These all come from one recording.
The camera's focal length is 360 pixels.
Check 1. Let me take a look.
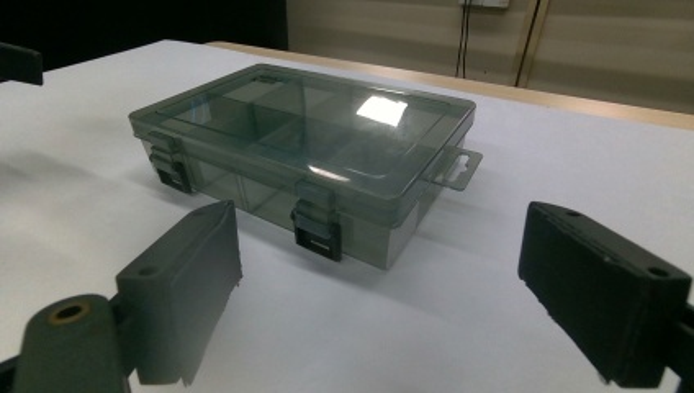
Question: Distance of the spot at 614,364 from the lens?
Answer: 68 mm

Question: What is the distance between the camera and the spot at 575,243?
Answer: 77 mm

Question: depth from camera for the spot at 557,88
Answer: 1310 mm

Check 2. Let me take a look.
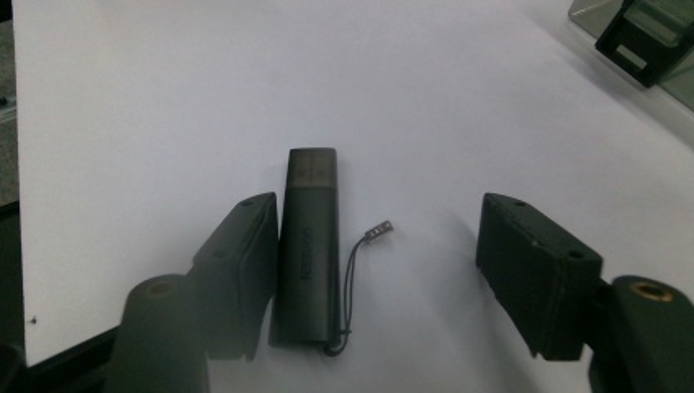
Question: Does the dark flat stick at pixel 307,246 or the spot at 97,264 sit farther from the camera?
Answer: The spot at 97,264

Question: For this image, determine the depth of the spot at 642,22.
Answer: 125 mm

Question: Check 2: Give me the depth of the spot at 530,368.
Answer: 93 mm

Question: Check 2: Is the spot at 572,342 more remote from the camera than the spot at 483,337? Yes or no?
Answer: No

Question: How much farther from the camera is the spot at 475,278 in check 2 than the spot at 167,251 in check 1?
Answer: 33 mm

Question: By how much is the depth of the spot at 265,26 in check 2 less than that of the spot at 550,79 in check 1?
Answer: 1142 mm

